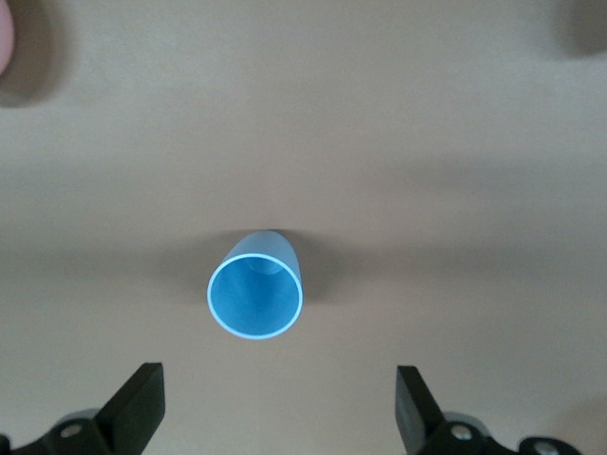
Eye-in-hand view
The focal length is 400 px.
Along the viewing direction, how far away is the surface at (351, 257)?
42.7 cm
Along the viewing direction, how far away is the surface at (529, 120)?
37.8 cm
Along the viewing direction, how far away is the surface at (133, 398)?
12.4 cm
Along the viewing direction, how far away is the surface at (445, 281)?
43.1 cm
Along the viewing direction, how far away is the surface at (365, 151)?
39.3 cm
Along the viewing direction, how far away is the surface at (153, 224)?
42.4 cm
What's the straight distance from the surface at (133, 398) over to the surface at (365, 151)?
32.0 cm
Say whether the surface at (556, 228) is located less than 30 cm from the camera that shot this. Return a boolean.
false
